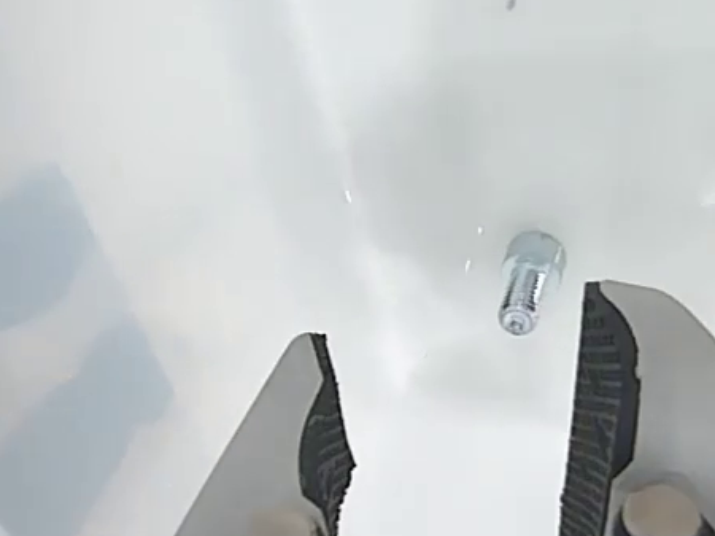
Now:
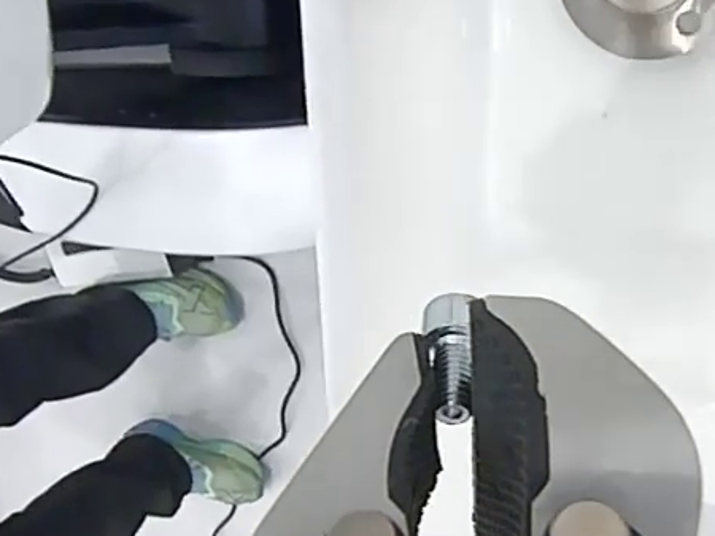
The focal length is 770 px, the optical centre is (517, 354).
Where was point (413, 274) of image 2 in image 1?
[251, 305]
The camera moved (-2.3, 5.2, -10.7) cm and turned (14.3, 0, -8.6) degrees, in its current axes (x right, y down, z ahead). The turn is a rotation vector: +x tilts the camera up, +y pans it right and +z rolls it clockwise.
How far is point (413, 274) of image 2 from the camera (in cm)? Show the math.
Same point in image 1: (251, 305)
Lens distortion: small
Corrected for the turn = (251, 305) rotated by (-14.3, 0, 8.6) degrees = (244, 458)
Parallax in y = 458 - 274 = 184 px
Pixels from centre = 458 - 354 = 104 px
Depth = (focal length * move down - pixels from centre * move ahead) / parallax = (770 * 5.2 - 104 * (-10.7)) / 184 = (4004 - (-1112.8)) / 184 = 5116.8 / 184 = 27.8 cm
